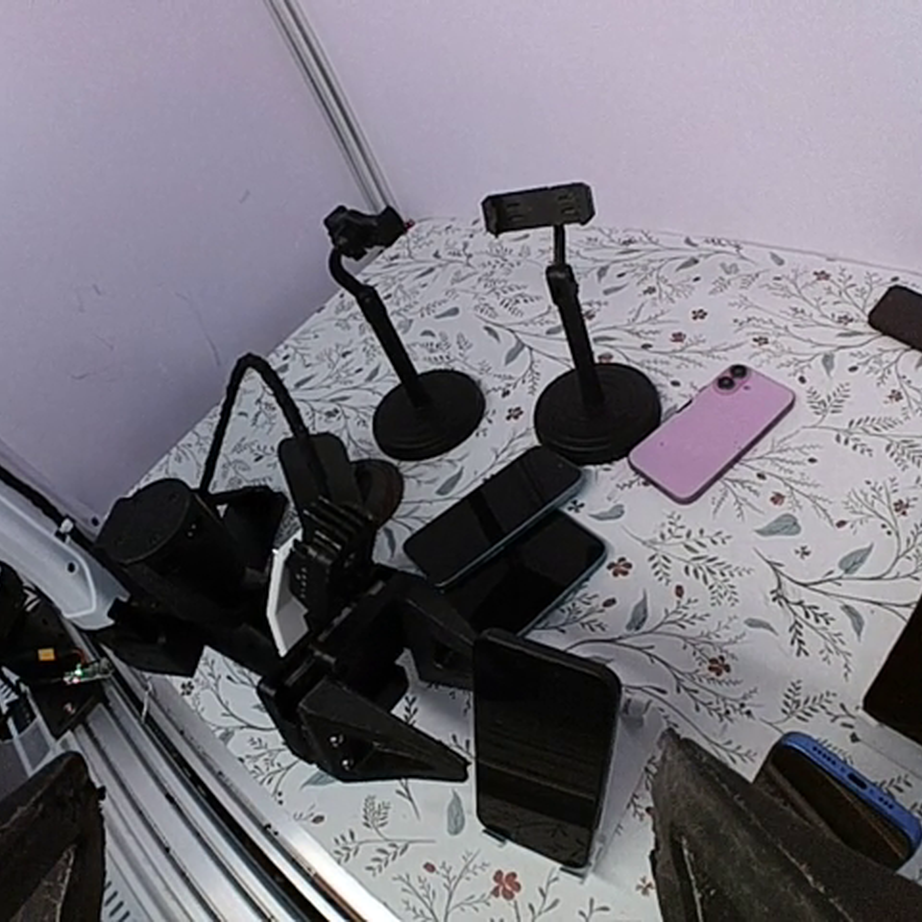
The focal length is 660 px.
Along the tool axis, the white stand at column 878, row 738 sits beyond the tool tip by 11.3 cm.
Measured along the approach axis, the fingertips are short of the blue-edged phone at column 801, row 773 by 5.1 cm.
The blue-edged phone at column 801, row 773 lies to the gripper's right.
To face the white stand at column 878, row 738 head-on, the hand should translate 29.2 cm to the right and 17.4 cm down.
